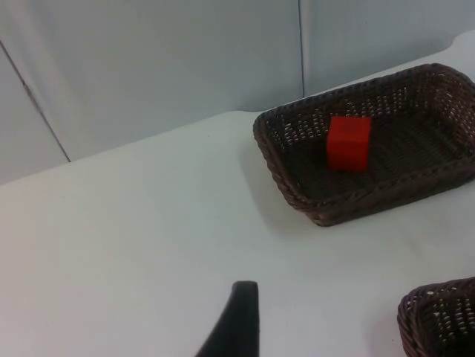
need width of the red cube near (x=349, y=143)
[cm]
About 4.9 centimeters
